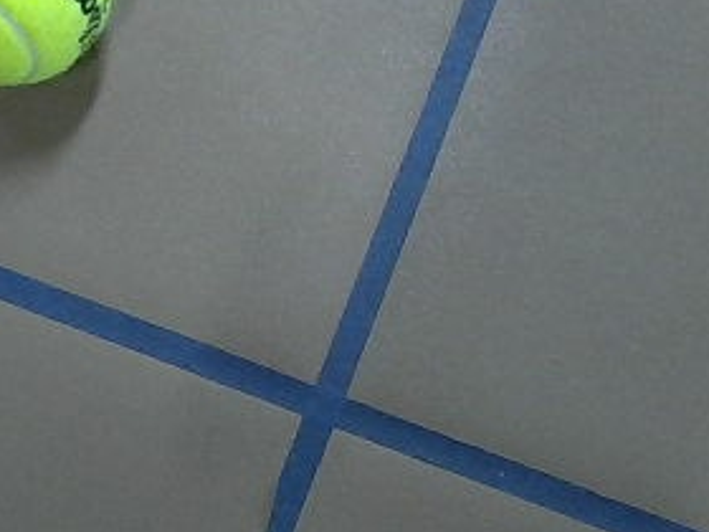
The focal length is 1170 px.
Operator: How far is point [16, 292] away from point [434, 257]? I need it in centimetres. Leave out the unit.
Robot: 13.2
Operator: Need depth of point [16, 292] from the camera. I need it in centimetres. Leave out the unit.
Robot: 36.1
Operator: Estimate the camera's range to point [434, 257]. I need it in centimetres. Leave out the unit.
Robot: 37.5
